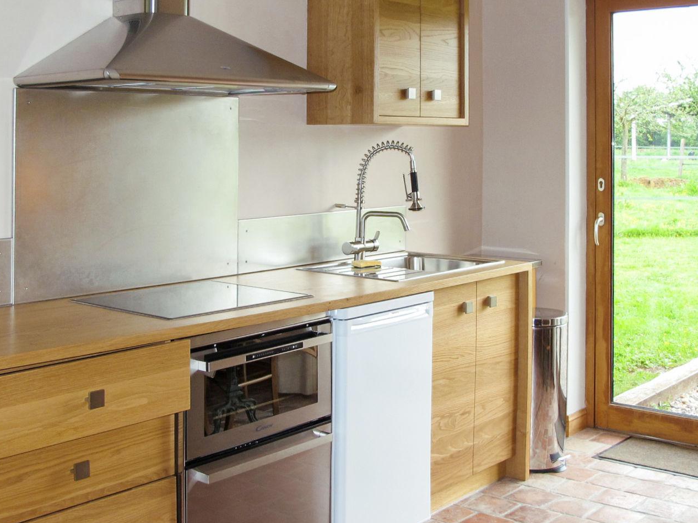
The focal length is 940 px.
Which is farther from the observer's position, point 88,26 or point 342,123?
point 342,123

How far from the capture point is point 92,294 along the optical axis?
3.06 meters

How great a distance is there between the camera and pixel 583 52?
460 centimetres

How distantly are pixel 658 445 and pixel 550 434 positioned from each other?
0.74 meters

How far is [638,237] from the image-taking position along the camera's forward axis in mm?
4559

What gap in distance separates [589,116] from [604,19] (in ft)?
1.55

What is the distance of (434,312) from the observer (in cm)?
347

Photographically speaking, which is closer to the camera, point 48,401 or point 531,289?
point 48,401

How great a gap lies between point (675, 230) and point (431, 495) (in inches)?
72.8

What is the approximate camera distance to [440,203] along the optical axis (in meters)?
4.60

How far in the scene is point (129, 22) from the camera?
9.54 feet

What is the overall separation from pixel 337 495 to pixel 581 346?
204cm

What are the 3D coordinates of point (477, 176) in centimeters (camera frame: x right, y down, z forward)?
(66, -44, 483)

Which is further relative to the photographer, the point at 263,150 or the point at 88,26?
the point at 263,150

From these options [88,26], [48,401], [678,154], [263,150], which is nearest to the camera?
[48,401]

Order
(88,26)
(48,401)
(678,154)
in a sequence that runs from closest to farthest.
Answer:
(48,401) < (88,26) < (678,154)

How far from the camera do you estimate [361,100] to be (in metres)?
3.67

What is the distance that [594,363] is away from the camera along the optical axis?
15.5 feet

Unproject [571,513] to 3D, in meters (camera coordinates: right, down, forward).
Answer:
(0.86, 0.97, 3.62)

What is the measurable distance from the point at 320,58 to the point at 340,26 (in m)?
0.15

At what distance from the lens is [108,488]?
244 centimetres

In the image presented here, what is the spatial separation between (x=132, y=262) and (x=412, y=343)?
1004 millimetres

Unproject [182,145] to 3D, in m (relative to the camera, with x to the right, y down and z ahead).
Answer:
(-0.59, -0.41, 3.31)
